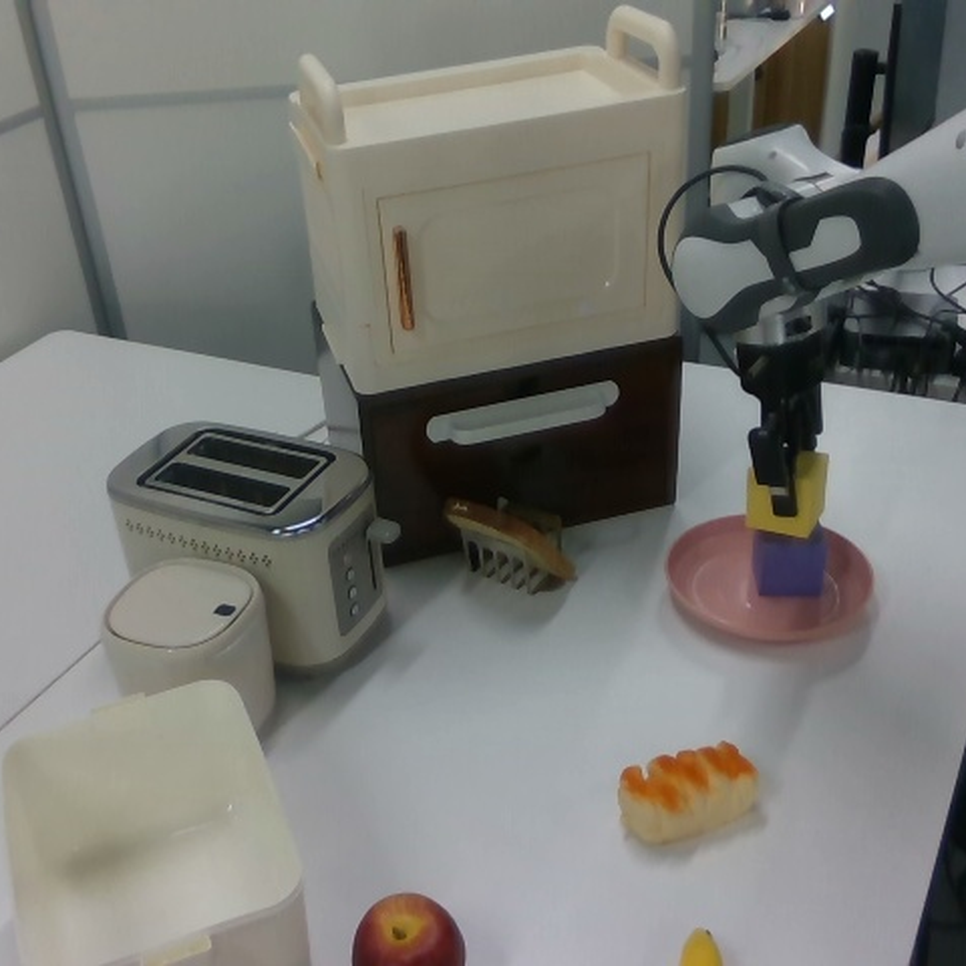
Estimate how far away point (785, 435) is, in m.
1.133
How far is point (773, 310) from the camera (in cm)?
97.3
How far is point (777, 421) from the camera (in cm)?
112.1
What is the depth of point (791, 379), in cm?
110.2
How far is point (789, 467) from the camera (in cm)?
113.7
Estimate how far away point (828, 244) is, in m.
0.835
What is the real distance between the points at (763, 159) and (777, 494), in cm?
31.3
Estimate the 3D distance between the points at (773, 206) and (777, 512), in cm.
32.7
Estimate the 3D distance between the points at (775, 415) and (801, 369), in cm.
4.9
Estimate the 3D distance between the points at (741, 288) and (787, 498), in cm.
28.9
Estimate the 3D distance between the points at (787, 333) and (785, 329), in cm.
0.4
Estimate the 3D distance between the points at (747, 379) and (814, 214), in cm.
30.5
